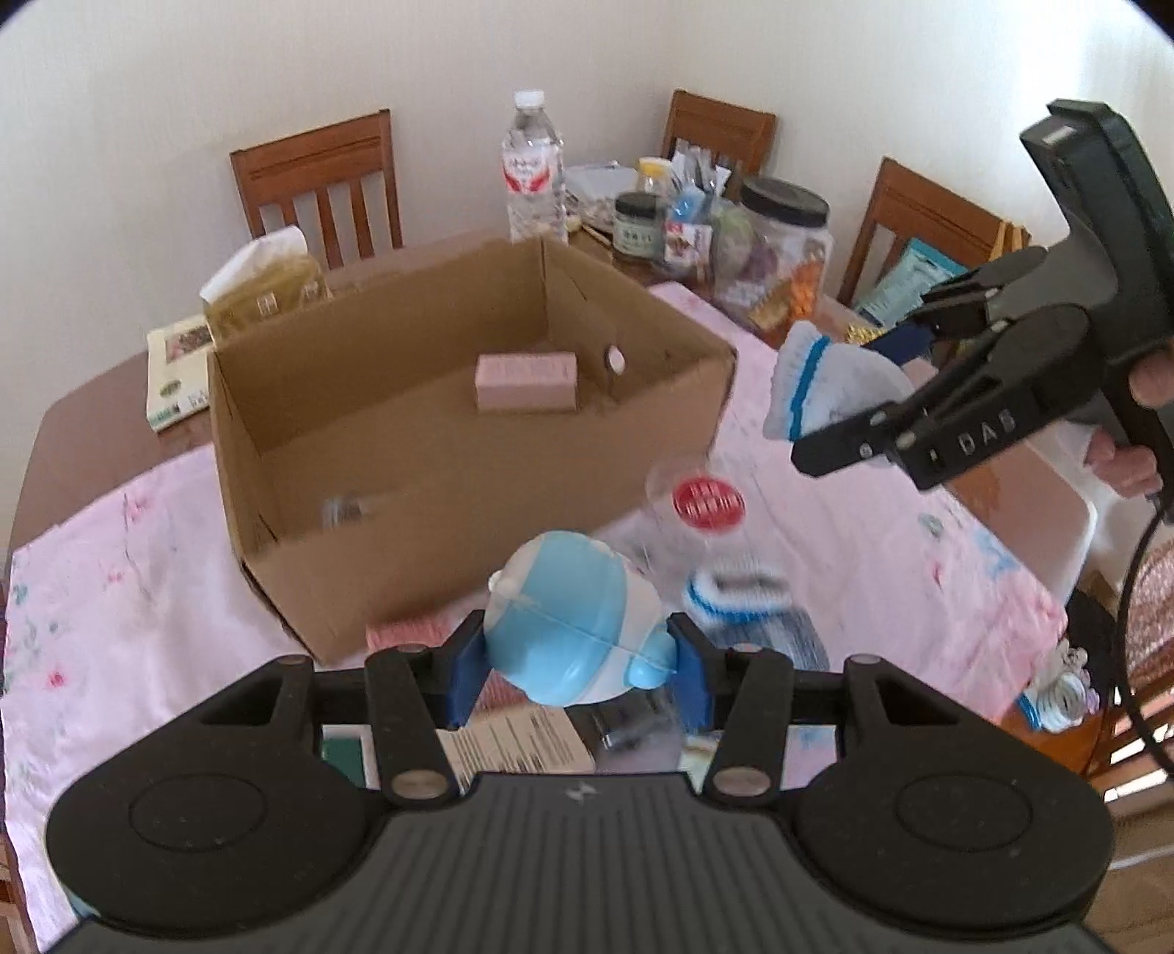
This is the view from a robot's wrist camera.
Input: how long the pink carton is?
Options: 10 inches | 3 inches | 6 inches | 18 inches
Output: 3 inches
Input: How much distance lies between the open cardboard box at [456, 477] and the pink carton at [525, 381], point to point?
Options: 4 inches | 8 inches | 14 inches | 2 inches
Output: 8 inches
Input: What's the distance from my viewpoint to the pink cloth?
Options: 13 inches | 20 inches
Output: 13 inches
